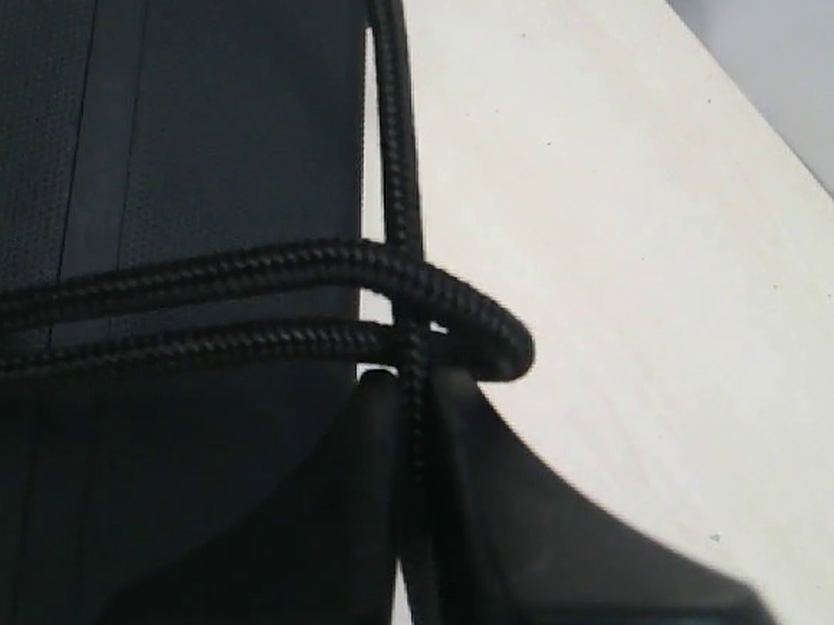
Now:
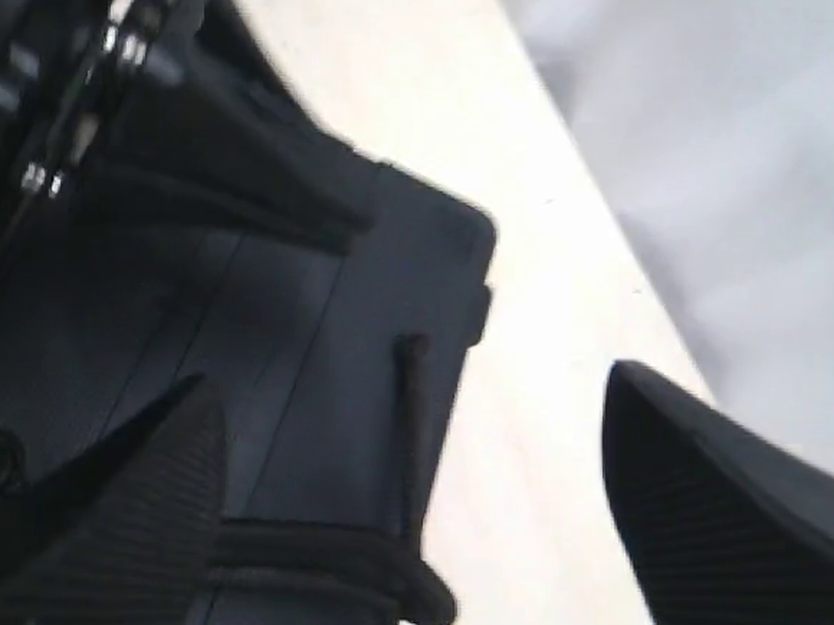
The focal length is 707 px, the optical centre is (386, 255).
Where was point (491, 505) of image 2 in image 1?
[456, 222]
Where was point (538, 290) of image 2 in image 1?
out of view
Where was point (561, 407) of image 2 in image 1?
[518, 94]
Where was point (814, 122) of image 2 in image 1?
out of view
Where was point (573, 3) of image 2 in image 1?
out of view
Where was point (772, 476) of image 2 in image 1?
on the gripper
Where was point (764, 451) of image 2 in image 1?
on the gripper
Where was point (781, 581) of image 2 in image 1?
on the gripper
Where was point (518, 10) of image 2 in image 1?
out of view
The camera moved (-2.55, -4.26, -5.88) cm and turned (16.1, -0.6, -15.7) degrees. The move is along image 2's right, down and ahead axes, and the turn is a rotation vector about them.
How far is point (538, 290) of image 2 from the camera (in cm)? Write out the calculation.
Same point in image 1: out of view, so can't triangulate
Depth ≈ 38.5 cm
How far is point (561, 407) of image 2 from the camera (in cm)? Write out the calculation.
Same point in image 1: (518, 94)
Lens distortion: small
Without the rotation = (518, 94) rotated by (-16.1, 0.6, 15.7) degrees = (535, 335)
Shift in y = 335 - 407 = -72 px
Pixels from centre = 335 - 255 = 80 px
Depth = (focal length · move down - pixels from centre · move ahead) / shift = (707 · (-4.26) - 80 · (-5.88)) / (-72) = (-3011.82 - (-470.4)) / (-72) = -2541.42 / (-72) = 35.3 cm
